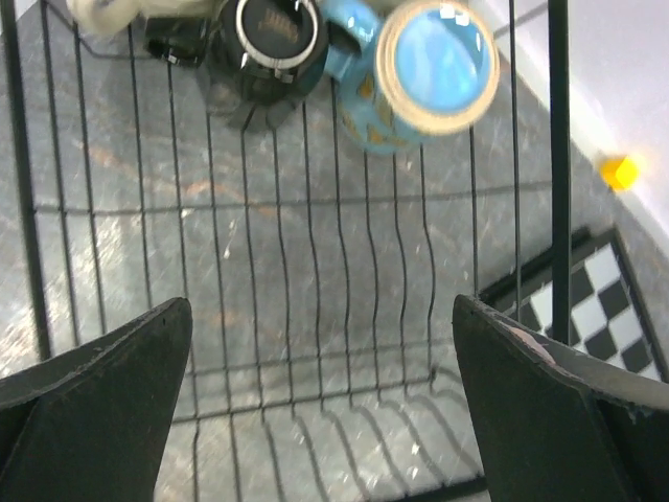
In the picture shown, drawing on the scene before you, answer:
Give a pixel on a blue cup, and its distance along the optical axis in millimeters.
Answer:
(419,73), 278 millimeters

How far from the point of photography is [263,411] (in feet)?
1.317

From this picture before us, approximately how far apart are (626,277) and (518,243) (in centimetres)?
11.4

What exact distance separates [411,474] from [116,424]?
0.416 m

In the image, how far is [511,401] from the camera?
102mm

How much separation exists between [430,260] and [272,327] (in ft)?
0.536

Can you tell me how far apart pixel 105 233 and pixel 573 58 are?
45.9 cm

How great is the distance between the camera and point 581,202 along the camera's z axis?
0.487 m

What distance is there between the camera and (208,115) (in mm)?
373

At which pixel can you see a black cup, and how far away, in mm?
(271, 42), 254 mm

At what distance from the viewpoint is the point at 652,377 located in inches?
18.89

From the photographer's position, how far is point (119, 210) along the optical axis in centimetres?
35.8

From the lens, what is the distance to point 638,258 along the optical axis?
0.515 metres

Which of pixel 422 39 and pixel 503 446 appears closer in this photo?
pixel 503 446

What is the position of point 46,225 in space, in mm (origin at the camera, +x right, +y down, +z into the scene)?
(-223, -20, 343)

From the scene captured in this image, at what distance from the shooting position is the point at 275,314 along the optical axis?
15.62 inches

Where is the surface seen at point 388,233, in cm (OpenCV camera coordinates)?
(5.0, -1.6, 42.3)

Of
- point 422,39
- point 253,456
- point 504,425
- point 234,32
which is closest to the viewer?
point 504,425

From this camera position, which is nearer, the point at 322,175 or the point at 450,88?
the point at 450,88

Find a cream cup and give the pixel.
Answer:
(111, 13)
